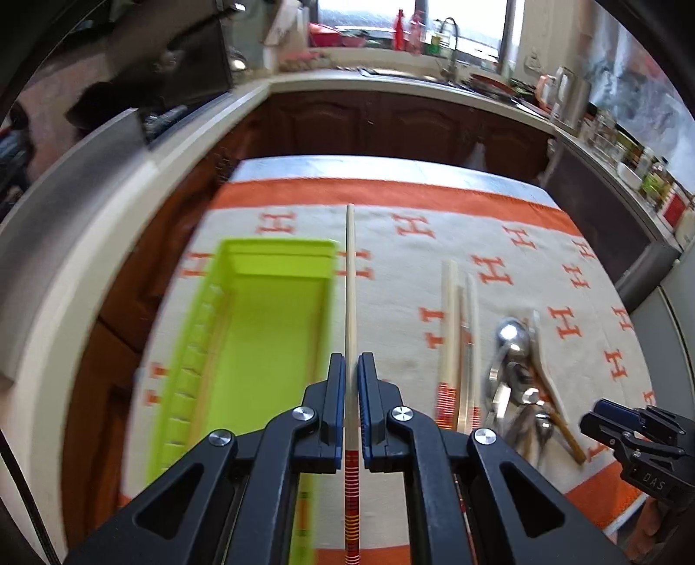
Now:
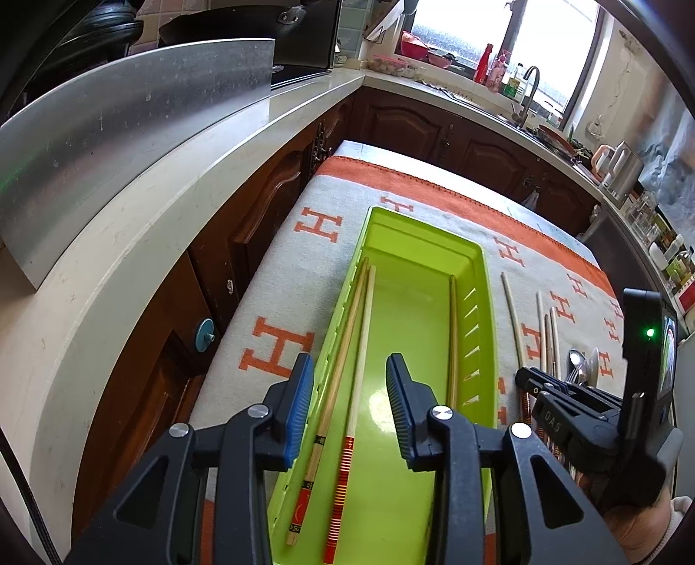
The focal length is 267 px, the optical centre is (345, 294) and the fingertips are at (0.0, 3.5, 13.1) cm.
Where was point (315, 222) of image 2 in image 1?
[197, 264]
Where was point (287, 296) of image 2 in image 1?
[172, 341]
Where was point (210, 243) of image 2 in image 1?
[120, 309]
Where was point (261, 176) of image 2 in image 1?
[154, 233]
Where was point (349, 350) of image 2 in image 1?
[215, 381]
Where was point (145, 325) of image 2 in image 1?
[83, 389]
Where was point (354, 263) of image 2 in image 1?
[199, 301]
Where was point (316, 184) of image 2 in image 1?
[203, 222]
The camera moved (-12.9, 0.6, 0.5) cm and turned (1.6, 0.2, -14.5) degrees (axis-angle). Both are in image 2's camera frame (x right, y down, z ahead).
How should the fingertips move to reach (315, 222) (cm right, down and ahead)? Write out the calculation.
Same point in image 1: (197, 264)
Lens distortion: too large to triangulate
Depth ≈ 27.5 cm
Right of the camera ≈ -3.2 cm
Down from the camera ≈ -7.6 cm
Offset = (right, down, depth) − fingertips = (-3.2, -7.6, 27.5) − (0.0, 3.5, 13.1) = (-3.2, -11.1, 14.4) cm
Between the fingers? no
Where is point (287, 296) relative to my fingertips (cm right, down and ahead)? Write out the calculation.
Same point in image 1: (172, 341)
Lens distortion: too large to triangulate
Depth ≈ 21.3 cm
Right of the camera ≈ -4.8 cm
Down from the camera ≈ 0.1 cm
Offset = (right, down, depth) − fingertips = (-4.8, 0.1, 21.3) − (0.0, 3.5, 13.1) = (-4.8, -3.4, 8.2) cm
Between the fingers? no
